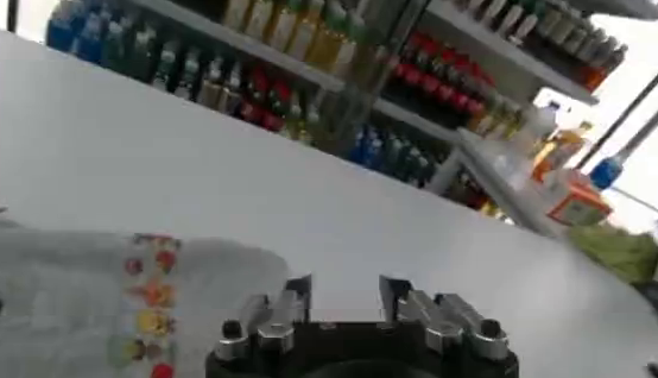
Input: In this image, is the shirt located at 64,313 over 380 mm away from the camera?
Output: No.
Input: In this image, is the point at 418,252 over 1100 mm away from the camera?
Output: No.
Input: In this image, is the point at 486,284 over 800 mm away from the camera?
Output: No.
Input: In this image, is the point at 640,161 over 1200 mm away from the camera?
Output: Yes.
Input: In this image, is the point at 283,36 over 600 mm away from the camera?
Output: Yes.
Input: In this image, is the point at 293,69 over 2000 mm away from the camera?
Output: No.
